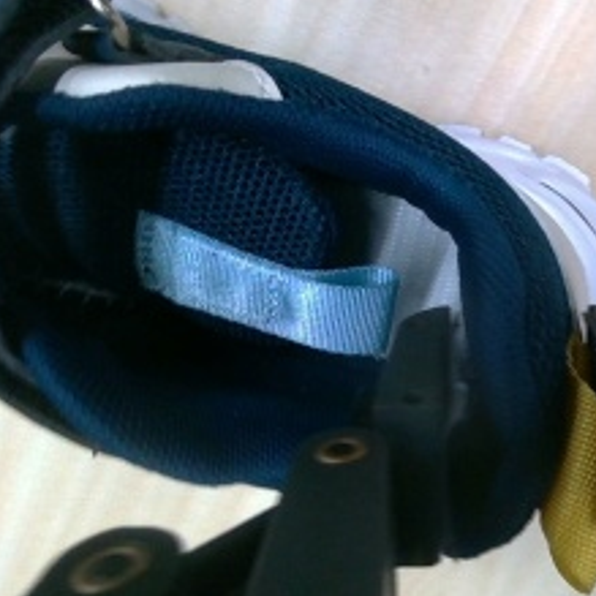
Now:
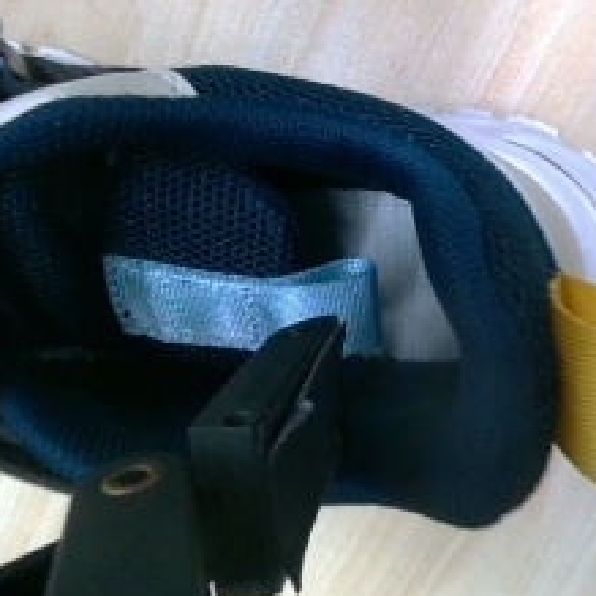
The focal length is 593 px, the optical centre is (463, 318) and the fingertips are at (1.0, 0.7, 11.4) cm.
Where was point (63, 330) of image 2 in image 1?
[83, 270]
